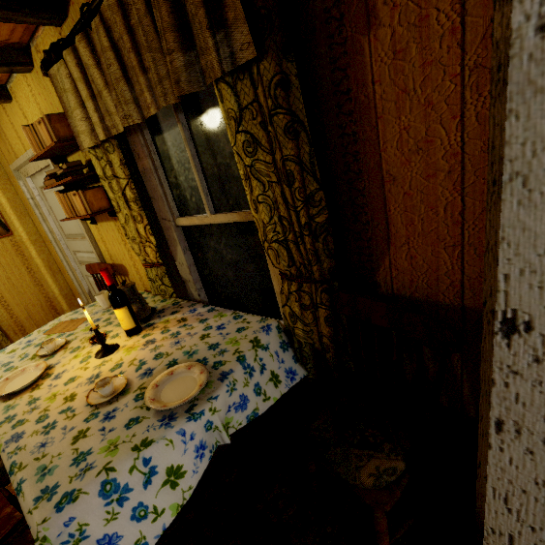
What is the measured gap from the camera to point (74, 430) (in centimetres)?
131

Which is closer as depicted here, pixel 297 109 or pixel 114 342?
pixel 297 109

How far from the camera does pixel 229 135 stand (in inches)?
55.7

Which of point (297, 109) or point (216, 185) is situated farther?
point (216, 185)

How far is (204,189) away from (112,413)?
1333mm

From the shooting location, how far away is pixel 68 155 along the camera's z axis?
287 centimetres

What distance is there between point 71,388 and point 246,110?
1.64m

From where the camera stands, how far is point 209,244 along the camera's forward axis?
2213mm

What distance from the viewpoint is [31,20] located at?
6.32ft

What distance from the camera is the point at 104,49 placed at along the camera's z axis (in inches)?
62.1

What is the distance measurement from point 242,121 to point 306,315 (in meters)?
0.94

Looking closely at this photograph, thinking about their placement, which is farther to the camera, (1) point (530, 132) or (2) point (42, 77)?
(2) point (42, 77)

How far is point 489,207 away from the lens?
666mm

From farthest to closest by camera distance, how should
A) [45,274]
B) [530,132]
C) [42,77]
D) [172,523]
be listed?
1. [45,274]
2. [42,77]
3. [172,523]
4. [530,132]

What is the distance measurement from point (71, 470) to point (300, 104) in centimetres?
160

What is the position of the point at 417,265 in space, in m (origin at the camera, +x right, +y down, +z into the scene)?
(0.59, -0.02, 1.28)

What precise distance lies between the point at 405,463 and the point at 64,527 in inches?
47.1

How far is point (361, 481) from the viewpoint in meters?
1.11

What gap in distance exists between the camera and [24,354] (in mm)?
2155

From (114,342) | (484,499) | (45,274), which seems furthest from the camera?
(45,274)

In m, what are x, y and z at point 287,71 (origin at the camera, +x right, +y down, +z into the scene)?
(0.05, -0.70, 1.12)

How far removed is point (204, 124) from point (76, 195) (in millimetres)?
1473

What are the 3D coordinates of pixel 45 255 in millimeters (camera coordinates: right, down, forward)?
(-3531, -260, 4746)
